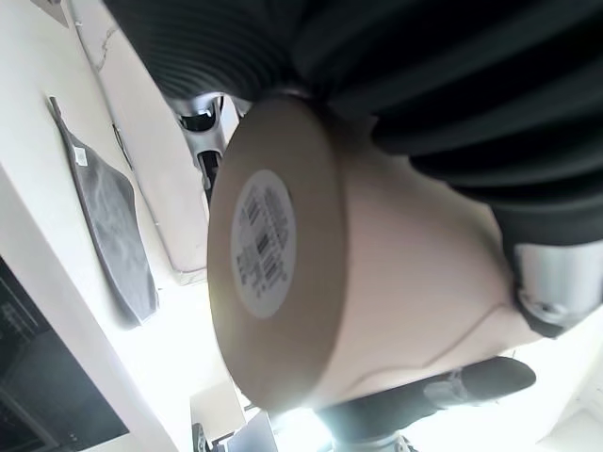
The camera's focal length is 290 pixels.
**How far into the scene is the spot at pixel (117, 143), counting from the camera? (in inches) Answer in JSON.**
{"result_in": 27.4}

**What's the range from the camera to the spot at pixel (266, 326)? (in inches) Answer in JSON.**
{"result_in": 3.5}

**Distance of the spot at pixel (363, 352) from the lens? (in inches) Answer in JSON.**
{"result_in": 2.9}

